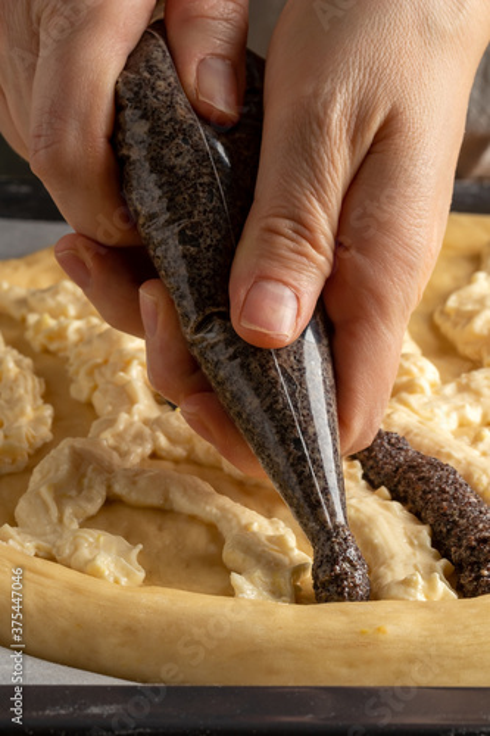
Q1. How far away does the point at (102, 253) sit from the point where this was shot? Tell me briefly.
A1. Roughly 45.0 cm.

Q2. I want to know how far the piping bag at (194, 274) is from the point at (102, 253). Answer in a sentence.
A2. It's about 6.3 cm.

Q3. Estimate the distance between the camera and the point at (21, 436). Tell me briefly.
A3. Close to 47.2 cm.

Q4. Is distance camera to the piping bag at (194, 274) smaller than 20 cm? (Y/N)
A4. N

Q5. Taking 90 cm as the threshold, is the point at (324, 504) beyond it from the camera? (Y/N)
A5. N

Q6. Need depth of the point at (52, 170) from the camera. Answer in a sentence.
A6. The depth is 41.5 cm.

